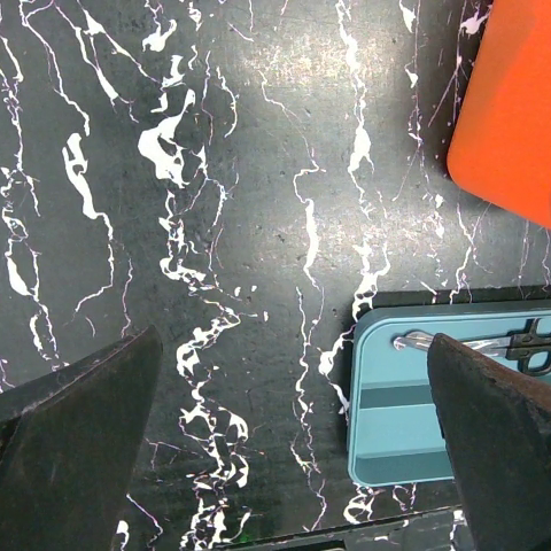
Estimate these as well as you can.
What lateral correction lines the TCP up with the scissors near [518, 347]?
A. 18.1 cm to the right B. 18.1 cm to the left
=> A
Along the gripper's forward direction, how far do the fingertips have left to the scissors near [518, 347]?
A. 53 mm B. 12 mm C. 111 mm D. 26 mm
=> C
